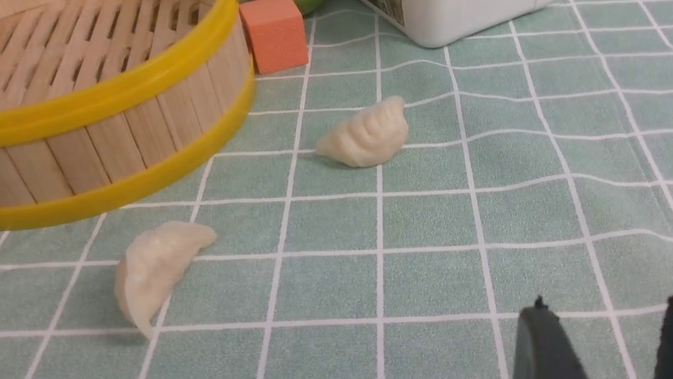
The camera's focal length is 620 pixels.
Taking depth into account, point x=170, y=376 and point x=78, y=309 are 63 millimetres apart.
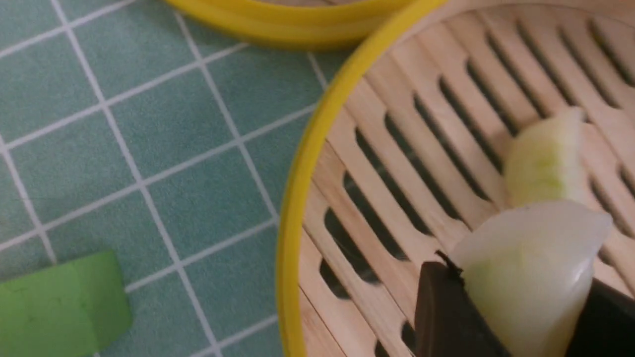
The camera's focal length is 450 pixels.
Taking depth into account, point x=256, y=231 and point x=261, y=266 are 17 millimetres apart.
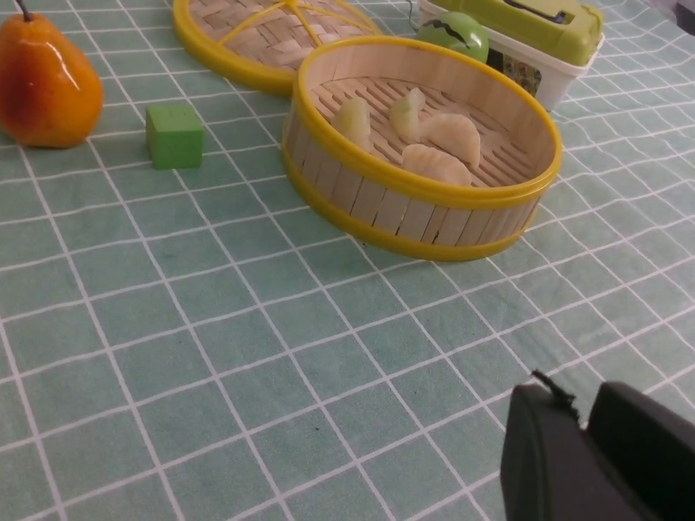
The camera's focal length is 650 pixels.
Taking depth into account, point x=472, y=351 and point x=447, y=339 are 19 millimetres apart.
